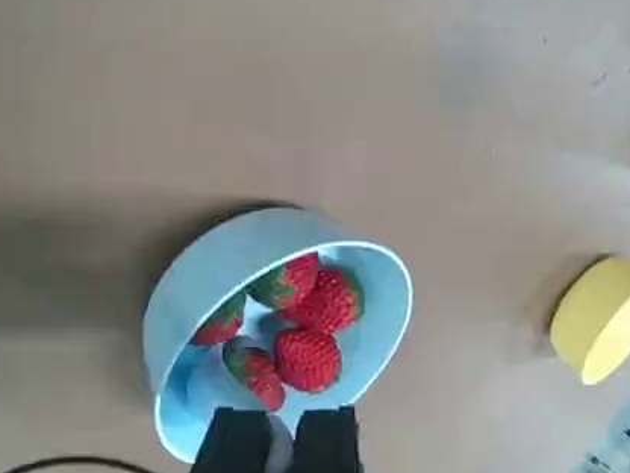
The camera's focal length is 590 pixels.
To put the blue bowl @ (243,249) at the strawberry @ (309,358), which way in the frame must it move? Answer with up or down.

down

For grasp planning: is the width of the strawberry @ (309,358) more than 3 in?

No

The strawberry @ (309,358) is where the yellow bowl @ (615,302) has to end up. Which way does it move, left or right?

left

Horizontal direction for moving the yellow bowl @ (615,302) to the blue bowl @ (243,249)? (left/right)

left

Camera-relative depth: does the yellow bowl @ (615,302) move closer or farther to get to the strawberry @ (309,358)?

closer

The blue bowl @ (243,249) is staying where it is; to get the yellow bowl @ (615,302) there, must it go farther from the camera or closer to it?

closer

